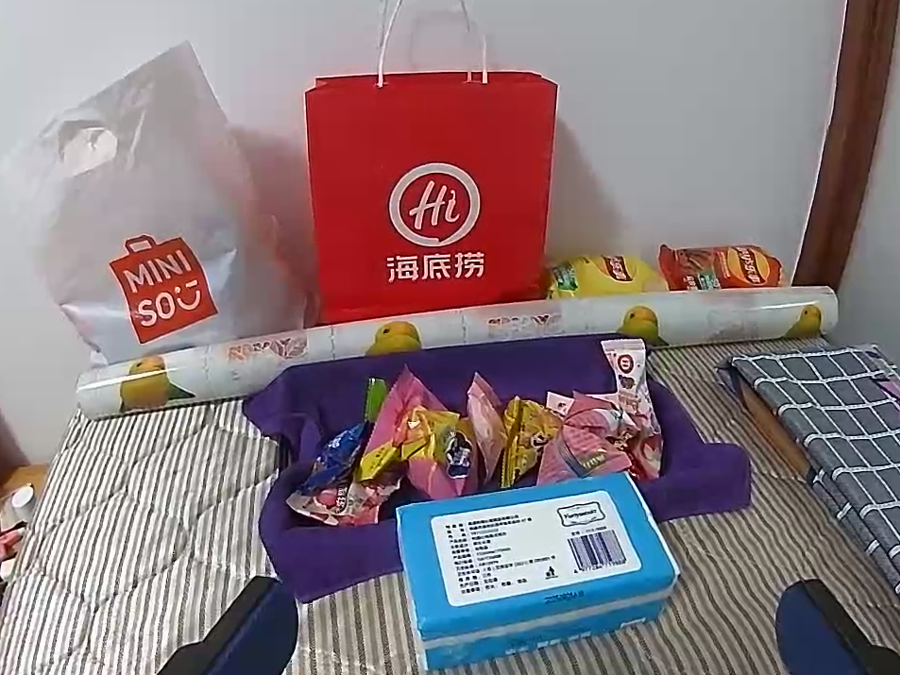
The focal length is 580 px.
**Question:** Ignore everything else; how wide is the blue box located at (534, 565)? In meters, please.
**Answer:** About 0.098 m

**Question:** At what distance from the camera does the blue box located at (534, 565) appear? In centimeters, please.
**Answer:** About 32.3 cm

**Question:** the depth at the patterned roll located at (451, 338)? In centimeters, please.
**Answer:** About 53.3 cm

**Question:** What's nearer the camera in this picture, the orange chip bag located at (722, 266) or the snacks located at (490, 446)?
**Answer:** The snacks

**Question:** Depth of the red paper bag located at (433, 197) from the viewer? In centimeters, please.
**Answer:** About 50.0 cm

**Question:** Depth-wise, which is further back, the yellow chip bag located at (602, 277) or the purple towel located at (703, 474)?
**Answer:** The yellow chip bag

